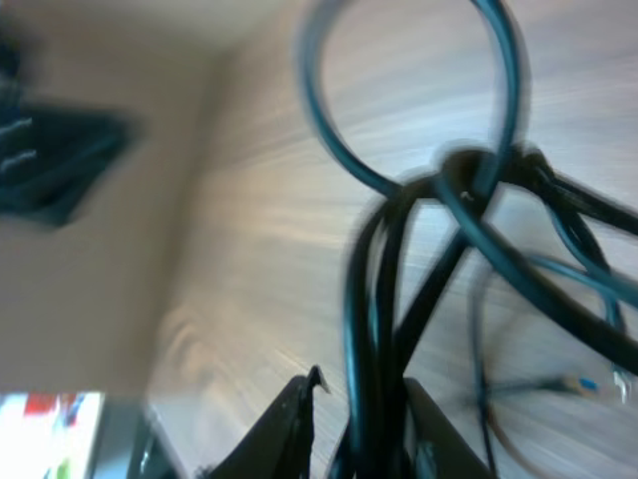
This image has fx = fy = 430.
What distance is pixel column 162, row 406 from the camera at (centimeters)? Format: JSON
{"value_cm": 87.3}
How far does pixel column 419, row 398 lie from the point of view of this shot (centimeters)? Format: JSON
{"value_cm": 7.9}
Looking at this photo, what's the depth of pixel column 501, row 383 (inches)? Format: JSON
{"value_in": 11.3}
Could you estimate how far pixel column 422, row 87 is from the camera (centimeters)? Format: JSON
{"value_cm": 41.5}
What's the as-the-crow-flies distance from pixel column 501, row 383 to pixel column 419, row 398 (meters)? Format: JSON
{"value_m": 0.244}
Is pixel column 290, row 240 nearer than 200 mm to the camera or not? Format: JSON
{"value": false}
